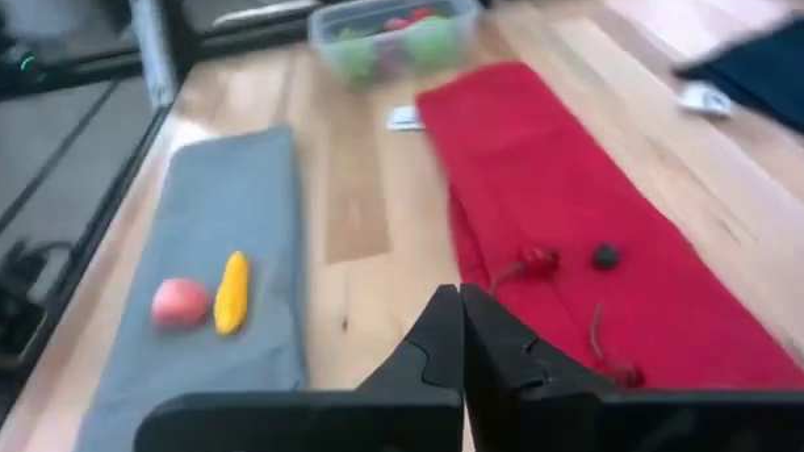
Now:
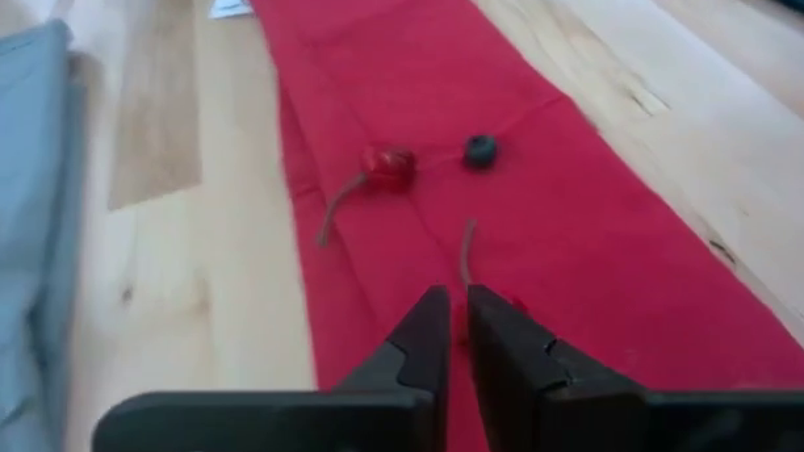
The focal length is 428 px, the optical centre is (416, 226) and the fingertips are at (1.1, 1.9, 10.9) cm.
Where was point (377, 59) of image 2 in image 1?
[524, 176]
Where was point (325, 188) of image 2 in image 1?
[489, 269]
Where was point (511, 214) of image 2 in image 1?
[630, 306]
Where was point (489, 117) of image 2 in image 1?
[612, 232]
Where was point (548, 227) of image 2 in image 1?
[658, 319]
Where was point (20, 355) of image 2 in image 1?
[293, 357]
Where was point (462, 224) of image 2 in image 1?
[591, 307]
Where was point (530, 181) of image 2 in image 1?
[644, 283]
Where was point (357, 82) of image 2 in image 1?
[510, 191]
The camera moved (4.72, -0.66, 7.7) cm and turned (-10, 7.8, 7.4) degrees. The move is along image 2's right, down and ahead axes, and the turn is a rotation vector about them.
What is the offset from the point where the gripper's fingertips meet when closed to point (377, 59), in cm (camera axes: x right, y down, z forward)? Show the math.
Same point in image 1: (524, 176)
Lens distortion: small
Corrected for the turn = (524, 176) rotated by (10, -7.8, -7.4) degrees = (454, 90)
Disparity in x = 454 - 377 = 77 px
Pixels from centre = 454 - 416 = 38 px
Depth = (focal length × move right - pixels from centre × move ahead) / disparity = (428 × 4.72 - 38 × 7.7) / 77 = (2020.16 - 292.6) / 77 = 1727.56 / 77 = 22.4 cm
Right of the camera = (x - centre x) × depth / focal length = (377 - 416) × 22.4 / 428 = -2.0 cm
Down from the camera = (y - centre y) × depth / focal length = (59 - 226) × 22.4 / 428 = -8.7 cm
From the fingertips = (right, down, depth) - fingertips = (-2.0, -8.7, 22.4) - (1.1, 1.9, 10.9) = (-3.1, -10.6, 11.5) cm
If I closed now, would that point be between the fingertips? no
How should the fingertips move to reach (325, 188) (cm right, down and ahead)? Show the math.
Same point in image 1: (489, 269)
Lens distortion: small
Corrected for the turn = (489, 269) rotated by (10, -7.8, -7.4) degrees = (430, 188)
Disparity in x = 430 - 325 = 105 px
Pixels from centre = 430 - 416 = 14 px
Depth = (focal length × move right - pixels from centre × move ahead) / disparity = (428 × 4.72 - 14 × 7.7) / 105 = (2020.16 - 107.8) / 105 = 1912.36 / 105 = 18.2 cm
Right of the camera = (x - centre x) × depth / focal length = (325 - 416) × 18.2 / 428 = -3.9 cm
Down from the camera = (y - centre y) × depth / focal length = (188 - 226) × 18.2 / 428 = -1.6 cm
From the fingertips = (right, down, depth) - fingertips = (-3.9, -1.6, 18.2) - (1.1, 1.9, 10.9) = (-5.0, -3.5, 7.3) cm
If I closed now, would that point be between the fingertips? no
